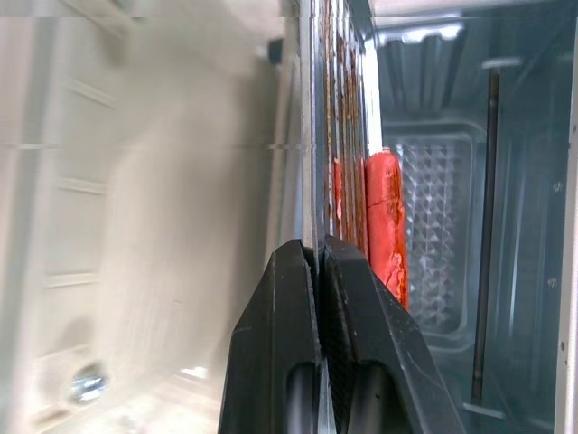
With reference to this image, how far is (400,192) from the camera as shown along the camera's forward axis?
0.482 ft

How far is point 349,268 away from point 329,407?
2.7cm

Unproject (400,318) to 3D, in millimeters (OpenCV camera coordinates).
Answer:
(21, 19, 64)

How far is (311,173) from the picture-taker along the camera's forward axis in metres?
0.08

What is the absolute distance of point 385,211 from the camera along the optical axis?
0.14m

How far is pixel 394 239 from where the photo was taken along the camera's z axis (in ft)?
0.47

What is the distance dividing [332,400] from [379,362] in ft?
0.06

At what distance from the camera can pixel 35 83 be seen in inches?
5.25

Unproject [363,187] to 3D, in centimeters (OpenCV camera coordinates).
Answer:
(3.1, -1.1, 14.2)

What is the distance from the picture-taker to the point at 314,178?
82 millimetres

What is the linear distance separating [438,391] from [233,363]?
0.108 ft

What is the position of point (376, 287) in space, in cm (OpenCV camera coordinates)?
(1.7, 1.4, 6.8)

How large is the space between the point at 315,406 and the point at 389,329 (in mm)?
18

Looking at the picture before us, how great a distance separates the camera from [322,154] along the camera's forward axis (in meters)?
0.09

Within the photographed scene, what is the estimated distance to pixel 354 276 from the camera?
0.230ft

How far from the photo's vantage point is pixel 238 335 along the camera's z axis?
6.3 cm
